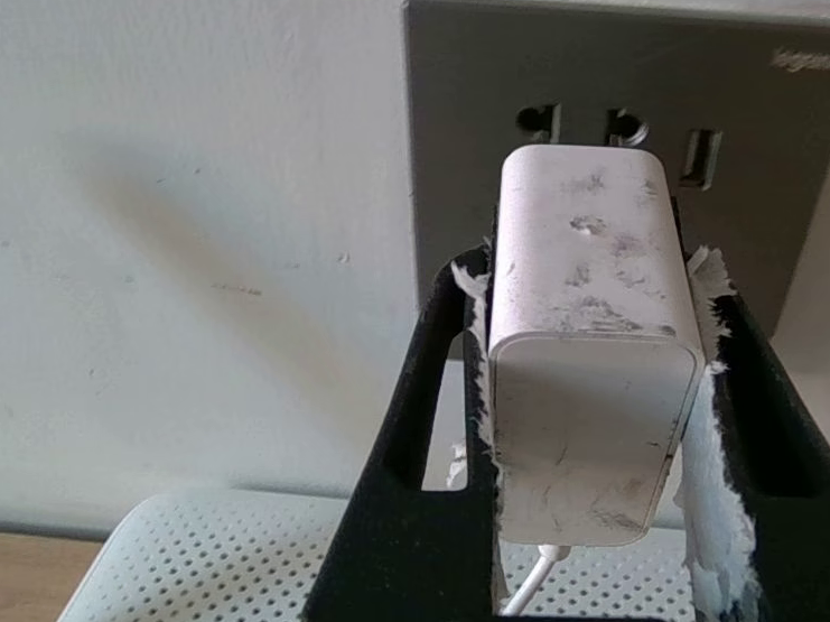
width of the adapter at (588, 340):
0.028 m
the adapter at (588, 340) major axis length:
0.067 m
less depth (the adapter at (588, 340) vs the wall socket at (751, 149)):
the adapter
